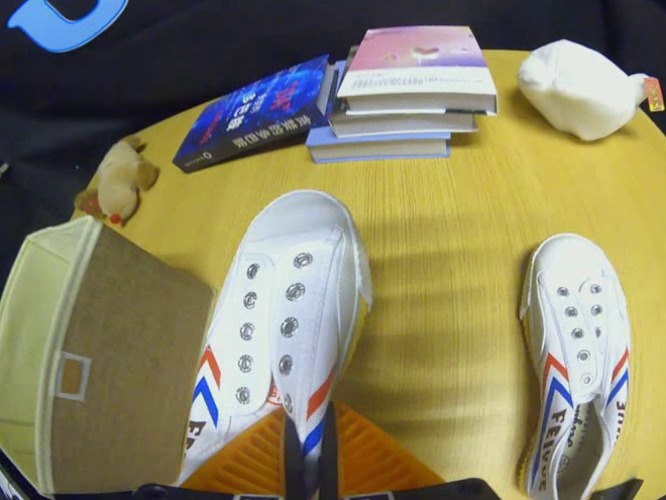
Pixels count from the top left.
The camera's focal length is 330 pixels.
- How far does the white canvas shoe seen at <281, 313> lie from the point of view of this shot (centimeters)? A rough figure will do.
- About 14 cm
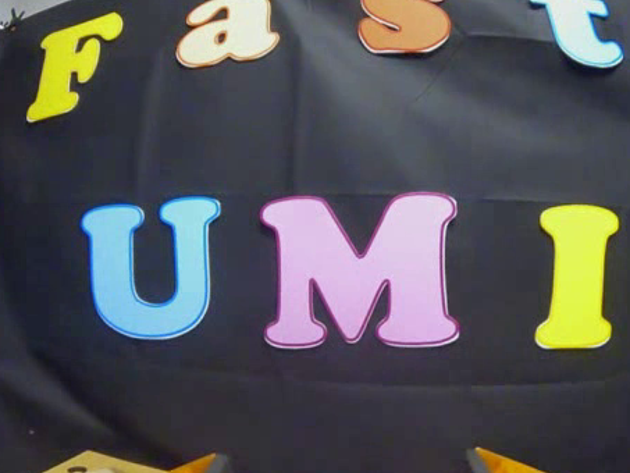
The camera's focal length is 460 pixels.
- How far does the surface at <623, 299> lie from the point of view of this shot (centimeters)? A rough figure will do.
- About 74 cm
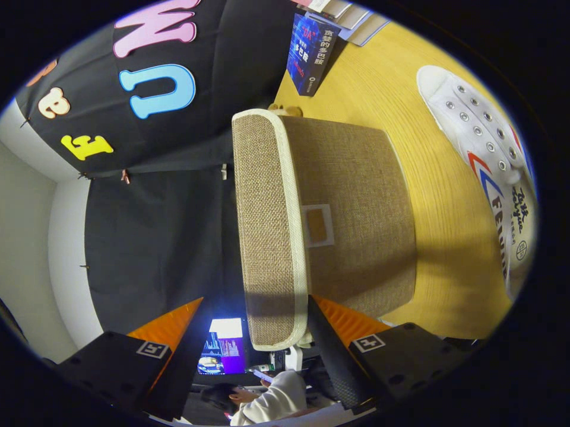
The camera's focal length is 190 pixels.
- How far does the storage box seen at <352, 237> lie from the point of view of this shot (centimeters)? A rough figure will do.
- About 18 cm
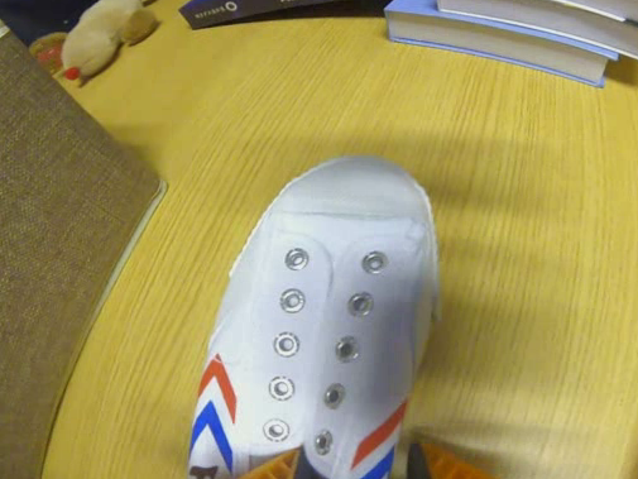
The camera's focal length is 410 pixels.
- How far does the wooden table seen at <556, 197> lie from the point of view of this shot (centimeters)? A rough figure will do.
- About 19 cm
